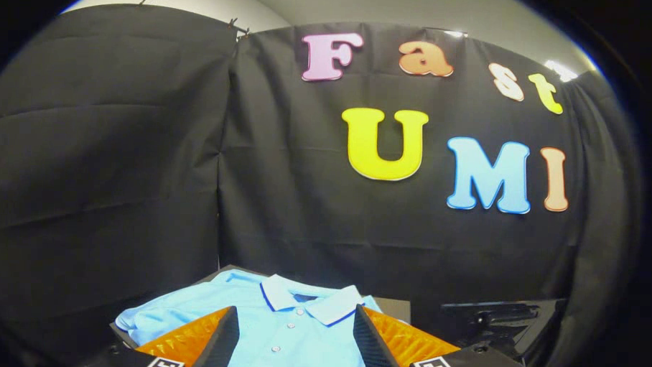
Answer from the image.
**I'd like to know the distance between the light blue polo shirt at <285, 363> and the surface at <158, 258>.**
68.8 cm

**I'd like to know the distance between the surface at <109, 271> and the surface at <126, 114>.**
57.8 cm

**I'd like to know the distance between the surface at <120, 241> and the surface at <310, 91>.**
91.9 cm

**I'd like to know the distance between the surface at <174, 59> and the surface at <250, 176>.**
64.4 cm

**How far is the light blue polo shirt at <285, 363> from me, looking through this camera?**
16.0 cm

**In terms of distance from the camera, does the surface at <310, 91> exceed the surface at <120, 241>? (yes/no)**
yes

